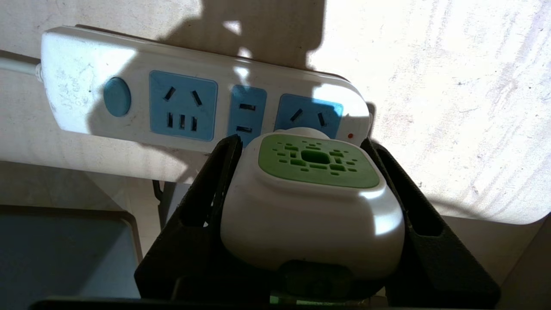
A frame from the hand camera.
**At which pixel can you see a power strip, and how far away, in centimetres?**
(85,69), 12.6 cm

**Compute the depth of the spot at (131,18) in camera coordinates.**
12.9 cm

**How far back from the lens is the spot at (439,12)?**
13.1 cm

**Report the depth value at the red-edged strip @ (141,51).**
no red-edged strip in view

